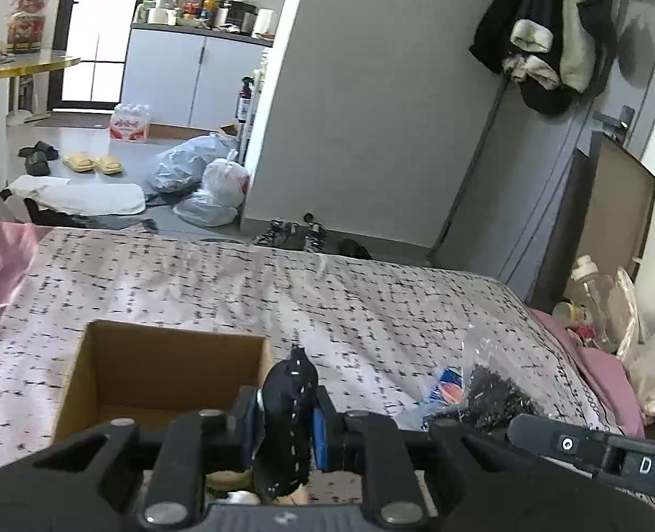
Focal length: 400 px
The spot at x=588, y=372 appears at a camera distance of 0.61 m.
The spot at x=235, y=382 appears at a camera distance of 0.33 m.
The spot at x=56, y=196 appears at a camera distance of 1.41 m.
